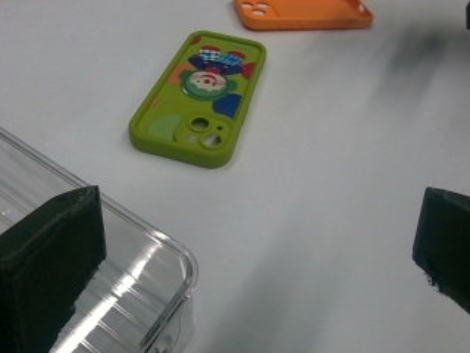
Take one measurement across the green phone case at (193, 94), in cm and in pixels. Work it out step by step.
Physical size ≈ 7.6 cm
Edge pixels: (157, 82), (247, 113)
Apparent size = sqrt((247 - 157)^2 + (113 - 82)^2) = 95 px
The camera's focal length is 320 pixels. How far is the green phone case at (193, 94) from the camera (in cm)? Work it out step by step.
Depth = focal length * physical size / apparent size = 320 * 7.6 / 95 = 25.6 cm
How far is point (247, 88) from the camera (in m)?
0.258
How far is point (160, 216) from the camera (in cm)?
19.3
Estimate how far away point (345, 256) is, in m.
0.187
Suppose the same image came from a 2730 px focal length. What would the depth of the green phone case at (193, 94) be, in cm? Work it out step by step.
Depth = focal length * physical size / apparent size = 2730 * 7.6 / 95 = 218.4 cm
